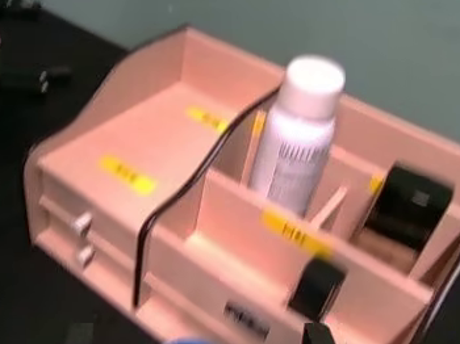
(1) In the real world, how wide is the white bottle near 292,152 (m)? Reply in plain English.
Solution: Probably around 0.040 metres.
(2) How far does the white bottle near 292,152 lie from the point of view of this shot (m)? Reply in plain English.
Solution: Roughly 0.315 metres from the viewpoint.
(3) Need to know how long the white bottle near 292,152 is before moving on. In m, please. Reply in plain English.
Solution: around 0.096 metres
